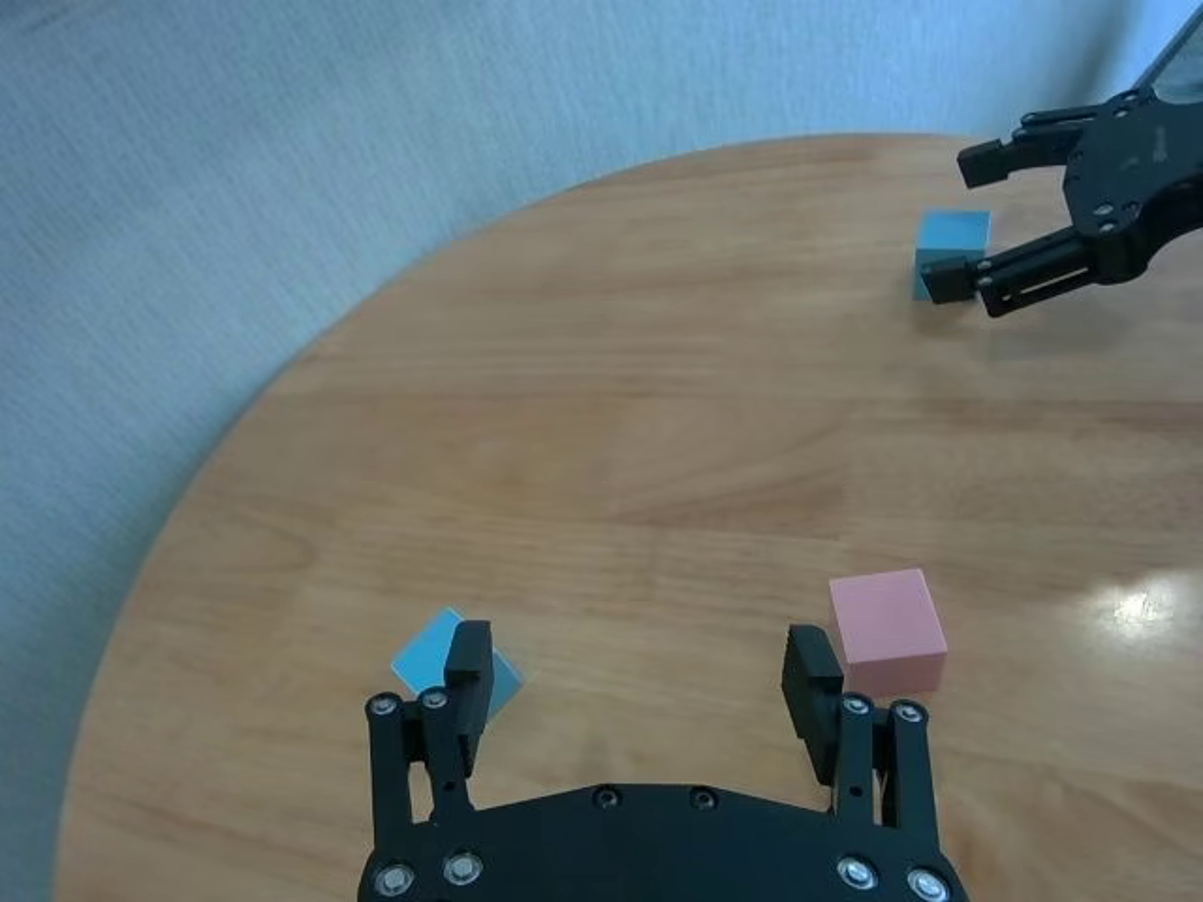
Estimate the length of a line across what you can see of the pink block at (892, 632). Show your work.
Actual size: about 3.0 cm
Edge pixels: (841, 642), (939, 625)
Apparent size = sqrt((939 - 841)^2 + (642 - 625)^2) = 99 px
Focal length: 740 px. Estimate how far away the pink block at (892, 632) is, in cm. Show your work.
Depth = focal length * actual size / apparent size = 740 * 3.0 / 99 = 22.4 cm
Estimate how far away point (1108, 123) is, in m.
0.295
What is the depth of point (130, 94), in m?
0.359
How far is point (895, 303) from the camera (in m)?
0.363
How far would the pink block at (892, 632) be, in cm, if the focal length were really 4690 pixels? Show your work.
Depth = focal length * actual size / apparent size = 4690 * 3.0 / 99 = 142.1 cm
